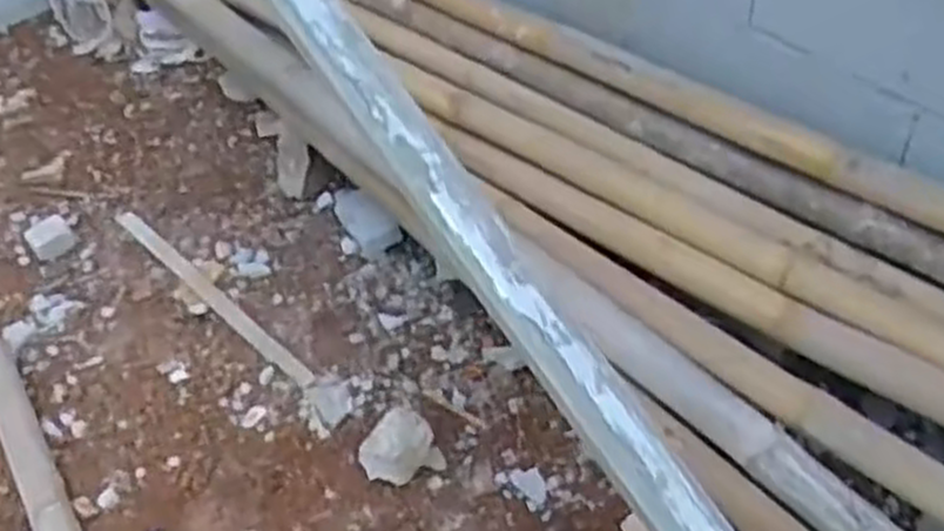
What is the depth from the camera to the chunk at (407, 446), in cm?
140.0
